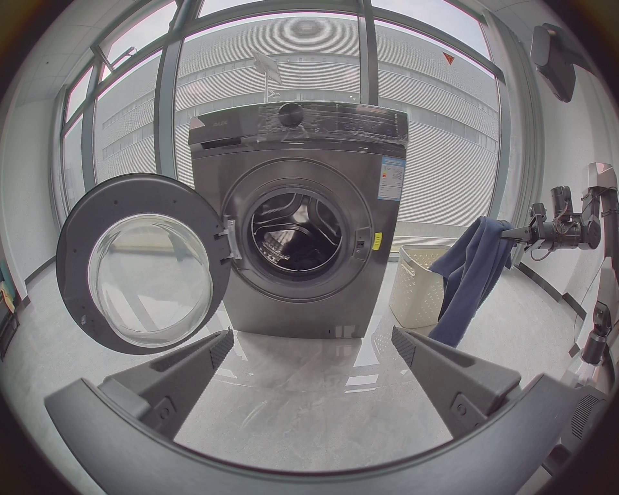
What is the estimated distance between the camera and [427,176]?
108.1 centimetres

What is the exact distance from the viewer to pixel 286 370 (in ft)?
1.781

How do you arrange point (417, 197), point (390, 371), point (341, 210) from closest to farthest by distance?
point (341, 210) < point (390, 371) < point (417, 197)

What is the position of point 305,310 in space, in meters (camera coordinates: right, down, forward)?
(-0.012, 0.232, 0.586)

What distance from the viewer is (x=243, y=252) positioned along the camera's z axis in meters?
0.502

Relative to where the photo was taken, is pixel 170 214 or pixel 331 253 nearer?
pixel 170 214

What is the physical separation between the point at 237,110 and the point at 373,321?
97.2cm

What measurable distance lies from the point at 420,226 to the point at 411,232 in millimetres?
100

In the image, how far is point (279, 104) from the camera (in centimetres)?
31.9

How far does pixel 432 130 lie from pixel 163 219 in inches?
64.25

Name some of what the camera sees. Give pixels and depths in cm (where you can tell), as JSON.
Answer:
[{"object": "basket", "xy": [419, 283], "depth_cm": 58.8}, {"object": "door", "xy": [145, 261]}, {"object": "garment", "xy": [471, 277]}, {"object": "machine", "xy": [302, 168], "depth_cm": 39.1}]

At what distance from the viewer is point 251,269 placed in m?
0.532

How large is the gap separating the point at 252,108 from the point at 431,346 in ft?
1.662

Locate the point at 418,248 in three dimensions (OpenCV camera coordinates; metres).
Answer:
(0.563, 0.010, 0.768)

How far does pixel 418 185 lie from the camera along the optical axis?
1.117 m

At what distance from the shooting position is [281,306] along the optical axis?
584mm

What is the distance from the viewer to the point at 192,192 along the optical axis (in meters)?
0.335
